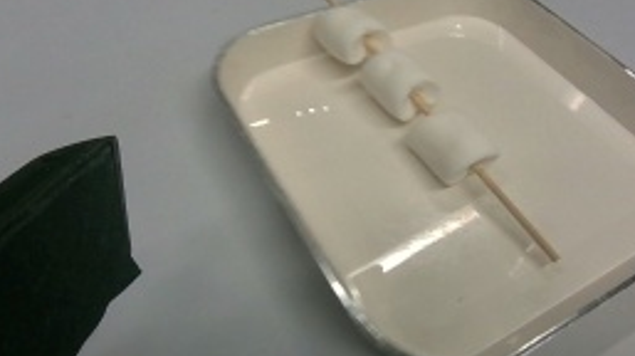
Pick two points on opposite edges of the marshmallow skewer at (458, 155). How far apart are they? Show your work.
Actual size ≈ 11.5 cm
Edge pixels: (344, 30), (554, 260)
Apparent size = √((554 - 344)² + (260 - 30)²) = 311 px
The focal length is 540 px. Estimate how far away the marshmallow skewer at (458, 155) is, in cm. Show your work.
Distance = focal length × actual size / apparent size = 540 × 11.5 / 311 = 20.0 cm
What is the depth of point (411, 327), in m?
0.152
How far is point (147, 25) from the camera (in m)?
0.241
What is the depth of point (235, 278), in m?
0.161
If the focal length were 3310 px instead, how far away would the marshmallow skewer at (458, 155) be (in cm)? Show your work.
Distance = focal length × actual size / apparent size = 3310 × 11.5 / 311 = 122.4 cm
